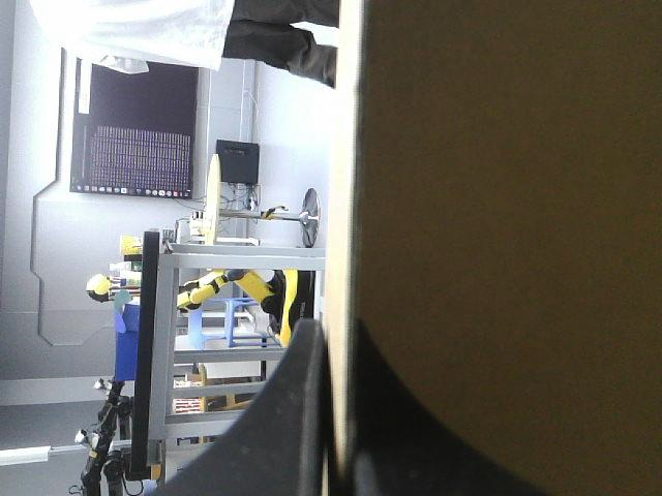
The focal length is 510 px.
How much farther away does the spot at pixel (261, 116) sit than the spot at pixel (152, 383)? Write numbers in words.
Three hundred forty-one centimetres
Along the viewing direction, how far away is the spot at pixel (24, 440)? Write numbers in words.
Four hundred seventeen centimetres
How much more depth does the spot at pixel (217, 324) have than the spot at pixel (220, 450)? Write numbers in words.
Four hundred thirty centimetres
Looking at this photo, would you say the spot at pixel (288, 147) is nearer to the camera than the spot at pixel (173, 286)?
No
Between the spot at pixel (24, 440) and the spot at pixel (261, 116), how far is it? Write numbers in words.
Three hundred forty-six centimetres
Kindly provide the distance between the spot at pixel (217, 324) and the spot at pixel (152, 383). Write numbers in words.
Two hundred seventy-six centimetres
